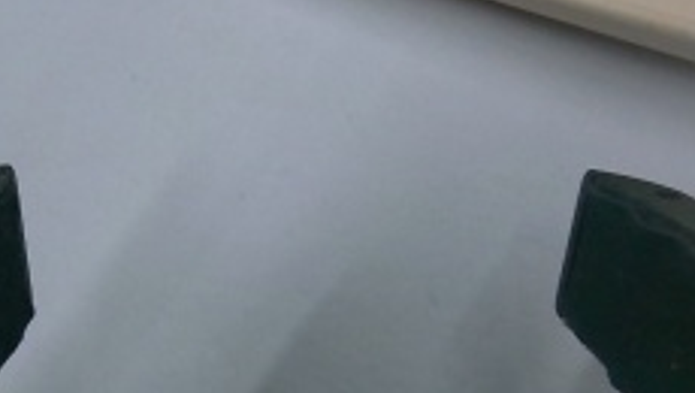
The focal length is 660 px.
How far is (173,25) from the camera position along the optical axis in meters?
0.171

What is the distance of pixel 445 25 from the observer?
0.151 meters

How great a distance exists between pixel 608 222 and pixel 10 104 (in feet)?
0.505

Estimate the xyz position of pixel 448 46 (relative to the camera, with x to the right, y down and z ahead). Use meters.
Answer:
(0.021, -0.032, 0.148)

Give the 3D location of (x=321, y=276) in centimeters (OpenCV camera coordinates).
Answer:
(-0.5, 1.6, 13.1)

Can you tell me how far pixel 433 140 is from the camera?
139 mm

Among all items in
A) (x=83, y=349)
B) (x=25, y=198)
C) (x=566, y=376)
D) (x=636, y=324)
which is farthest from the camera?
(x=25, y=198)

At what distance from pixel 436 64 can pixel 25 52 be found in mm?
118

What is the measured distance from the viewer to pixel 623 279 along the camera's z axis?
0.297ft

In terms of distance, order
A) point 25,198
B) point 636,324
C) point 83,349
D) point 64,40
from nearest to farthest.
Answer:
point 636,324, point 83,349, point 25,198, point 64,40

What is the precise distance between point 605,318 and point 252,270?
68mm

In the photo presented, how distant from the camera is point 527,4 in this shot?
0.468 feet

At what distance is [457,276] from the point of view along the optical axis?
0.125 m

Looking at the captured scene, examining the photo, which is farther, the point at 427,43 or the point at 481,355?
the point at 427,43

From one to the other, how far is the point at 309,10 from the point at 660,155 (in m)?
0.083

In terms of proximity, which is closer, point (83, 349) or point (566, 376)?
point (566, 376)

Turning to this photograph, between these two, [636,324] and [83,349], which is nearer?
[636,324]

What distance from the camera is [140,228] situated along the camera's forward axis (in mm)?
145

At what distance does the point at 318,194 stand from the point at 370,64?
0.108ft

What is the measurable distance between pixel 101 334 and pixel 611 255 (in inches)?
3.94

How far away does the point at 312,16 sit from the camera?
0.161 meters

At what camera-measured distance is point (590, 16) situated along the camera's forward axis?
136 mm

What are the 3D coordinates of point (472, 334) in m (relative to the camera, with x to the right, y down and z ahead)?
(0.022, 0.025, 0.120)
